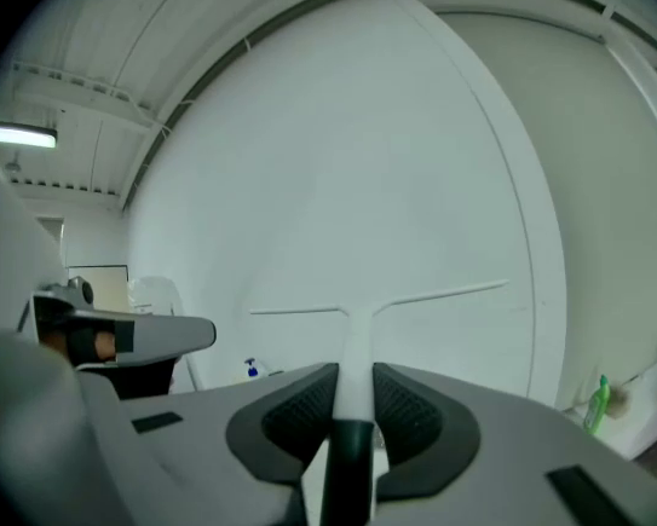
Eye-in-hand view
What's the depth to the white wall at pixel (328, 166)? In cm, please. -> 47.3 centimetres
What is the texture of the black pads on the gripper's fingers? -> a fine raised grid or bumpy pattern
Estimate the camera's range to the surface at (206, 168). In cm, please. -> 79.5 centimetres
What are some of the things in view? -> gripper, squeegee-like tool, white wall, ceiling light, green bottle
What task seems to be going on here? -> The gripper is holding a white T-shaped tool with a dark handle up to a smooth surface, seemingly to wipe it clean.
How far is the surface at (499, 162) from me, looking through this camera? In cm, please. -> 27.4 centimetres
